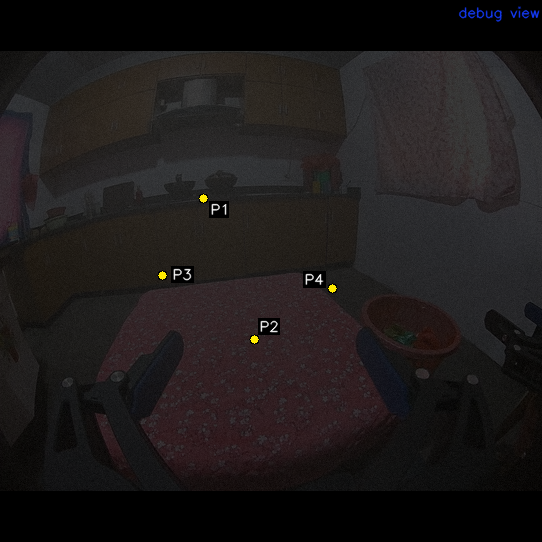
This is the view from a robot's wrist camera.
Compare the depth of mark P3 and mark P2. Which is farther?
mark P3

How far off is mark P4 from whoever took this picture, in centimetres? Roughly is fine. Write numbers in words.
one hundred seventy-one centimetres

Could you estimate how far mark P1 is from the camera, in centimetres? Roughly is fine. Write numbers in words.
one hundred fifty-eight centimetres

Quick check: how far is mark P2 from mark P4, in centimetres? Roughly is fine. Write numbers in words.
one hundred forty-three centimetres

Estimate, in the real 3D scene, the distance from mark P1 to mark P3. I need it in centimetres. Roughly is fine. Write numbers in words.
seventy-six centimetres

